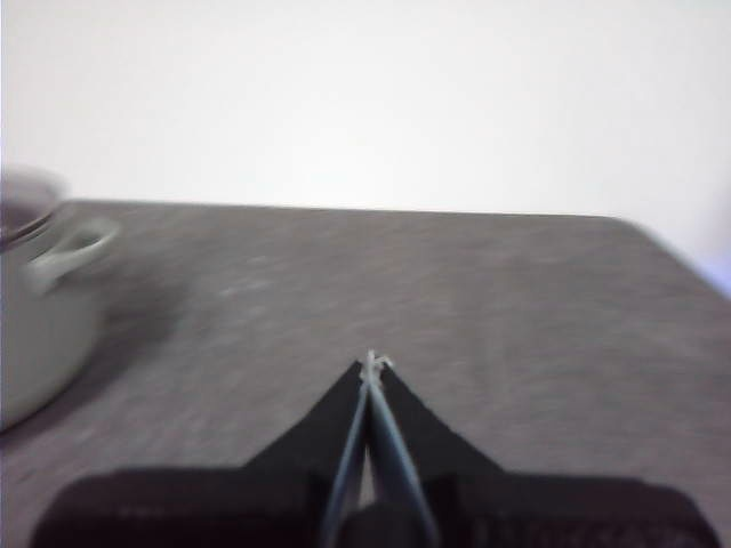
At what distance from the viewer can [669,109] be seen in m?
0.723

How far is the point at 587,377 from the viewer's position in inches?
17.56

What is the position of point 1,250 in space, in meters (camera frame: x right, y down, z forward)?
(-0.224, -0.013, 0.310)

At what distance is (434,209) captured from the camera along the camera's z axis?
0.797 meters

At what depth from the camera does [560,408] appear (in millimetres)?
409

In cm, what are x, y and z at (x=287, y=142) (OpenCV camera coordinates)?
(-12.7, -19.0, 75.0)

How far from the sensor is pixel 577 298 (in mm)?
573

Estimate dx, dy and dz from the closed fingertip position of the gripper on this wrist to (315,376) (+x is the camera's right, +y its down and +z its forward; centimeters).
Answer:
(-4.9, 6.1, 29.7)

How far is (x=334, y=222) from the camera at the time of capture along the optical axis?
75.2cm

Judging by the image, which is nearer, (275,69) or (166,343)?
(166,343)

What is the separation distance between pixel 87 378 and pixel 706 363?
536 mm

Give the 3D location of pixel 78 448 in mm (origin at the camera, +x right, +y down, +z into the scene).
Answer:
(-201, 119, 350)

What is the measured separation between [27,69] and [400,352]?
654 millimetres

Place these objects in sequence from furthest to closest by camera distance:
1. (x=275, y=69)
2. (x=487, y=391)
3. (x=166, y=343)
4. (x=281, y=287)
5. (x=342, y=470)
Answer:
1. (x=275, y=69)
2. (x=281, y=287)
3. (x=166, y=343)
4. (x=487, y=391)
5. (x=342, y=470)

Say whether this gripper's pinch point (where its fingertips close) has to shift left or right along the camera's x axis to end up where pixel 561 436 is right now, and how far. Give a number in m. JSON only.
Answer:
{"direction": "right", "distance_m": 0.137}

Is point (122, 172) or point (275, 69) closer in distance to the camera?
point (275, 69)

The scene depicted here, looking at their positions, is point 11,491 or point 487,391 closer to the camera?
point 11,491

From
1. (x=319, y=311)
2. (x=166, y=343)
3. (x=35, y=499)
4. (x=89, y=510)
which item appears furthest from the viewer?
(x=319, y=311)

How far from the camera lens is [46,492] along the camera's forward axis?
0.316 meters

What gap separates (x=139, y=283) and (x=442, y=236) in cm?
38.9

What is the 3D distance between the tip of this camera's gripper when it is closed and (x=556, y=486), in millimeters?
79

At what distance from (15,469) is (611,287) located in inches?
22.97

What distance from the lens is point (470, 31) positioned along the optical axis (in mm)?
681

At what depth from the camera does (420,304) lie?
54.6 cm

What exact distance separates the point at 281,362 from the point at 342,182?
396 mm

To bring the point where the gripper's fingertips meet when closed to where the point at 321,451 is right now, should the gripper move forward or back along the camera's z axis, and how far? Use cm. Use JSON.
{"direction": "back", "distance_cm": 5.0}

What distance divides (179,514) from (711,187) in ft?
2.974
